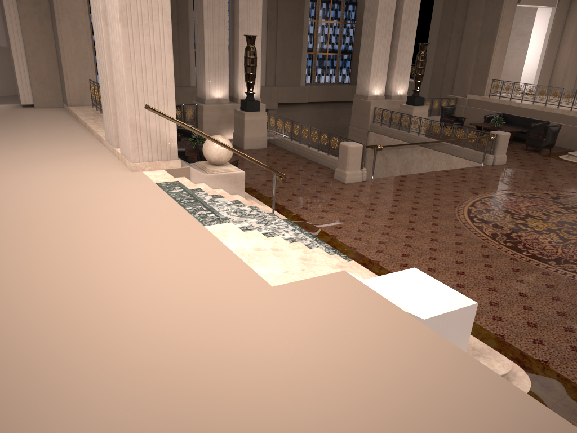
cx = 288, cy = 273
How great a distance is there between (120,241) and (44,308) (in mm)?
1352

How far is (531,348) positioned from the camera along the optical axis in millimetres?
5327

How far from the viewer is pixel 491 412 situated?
294 cm

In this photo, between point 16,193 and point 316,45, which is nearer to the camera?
point 16,193

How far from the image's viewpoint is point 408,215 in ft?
29.9

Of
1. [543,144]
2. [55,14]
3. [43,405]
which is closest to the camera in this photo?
[43,405]

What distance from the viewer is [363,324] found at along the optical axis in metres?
3.76

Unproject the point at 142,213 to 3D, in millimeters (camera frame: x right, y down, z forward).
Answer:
(-1679, -683, 5699)

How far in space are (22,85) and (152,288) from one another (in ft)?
33.3

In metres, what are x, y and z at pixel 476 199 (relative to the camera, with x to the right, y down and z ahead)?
(3.90, -1.53, 10.27)

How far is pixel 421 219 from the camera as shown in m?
8.97

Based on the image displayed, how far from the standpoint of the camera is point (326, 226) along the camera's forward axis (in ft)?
27.5

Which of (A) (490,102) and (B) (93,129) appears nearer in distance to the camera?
(B) (93,129)

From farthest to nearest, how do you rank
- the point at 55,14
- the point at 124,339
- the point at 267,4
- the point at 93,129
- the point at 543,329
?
the point at 267,4 > the point at 55,14 > the point at 93,129 > the point at 543,329 > the point at 124,339

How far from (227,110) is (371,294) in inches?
443

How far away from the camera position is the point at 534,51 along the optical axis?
2030 cm

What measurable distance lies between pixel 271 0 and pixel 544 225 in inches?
644

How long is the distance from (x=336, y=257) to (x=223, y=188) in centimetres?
263

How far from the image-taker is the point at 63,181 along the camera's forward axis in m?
6.67

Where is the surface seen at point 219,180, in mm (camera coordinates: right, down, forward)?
(-1115, -1499, 8019)

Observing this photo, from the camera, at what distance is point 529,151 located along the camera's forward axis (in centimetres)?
1506

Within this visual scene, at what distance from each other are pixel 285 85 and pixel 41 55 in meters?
12.5

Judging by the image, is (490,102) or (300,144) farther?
(490,102)
